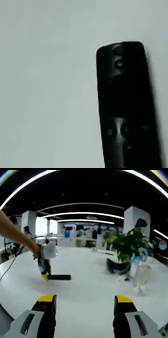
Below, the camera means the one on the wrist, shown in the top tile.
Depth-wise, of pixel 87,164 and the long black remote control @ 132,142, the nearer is the long black remote control @ 132,142.
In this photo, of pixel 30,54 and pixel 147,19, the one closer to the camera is pixel 147,19.
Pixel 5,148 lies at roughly 16.1 cm from the camera.
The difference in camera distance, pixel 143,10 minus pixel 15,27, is -5.7 cm.
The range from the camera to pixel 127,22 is 15.9 cm.
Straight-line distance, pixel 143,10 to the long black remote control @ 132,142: 12.4 cm.
